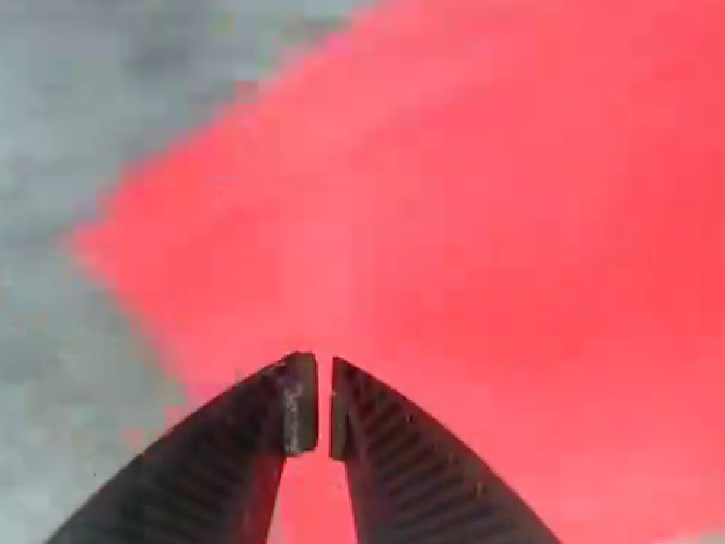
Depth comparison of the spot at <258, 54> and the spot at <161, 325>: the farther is the spot at <161, 325>.
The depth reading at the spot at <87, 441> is 212 mm.
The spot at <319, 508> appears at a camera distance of 223 mm.
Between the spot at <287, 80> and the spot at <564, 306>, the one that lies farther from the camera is the spot at <564, 306>.
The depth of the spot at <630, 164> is 172 mm.
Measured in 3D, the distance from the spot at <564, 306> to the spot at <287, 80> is 100 mm.
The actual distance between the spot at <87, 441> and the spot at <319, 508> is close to 79 mm.
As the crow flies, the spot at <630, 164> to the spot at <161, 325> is 139 mm.
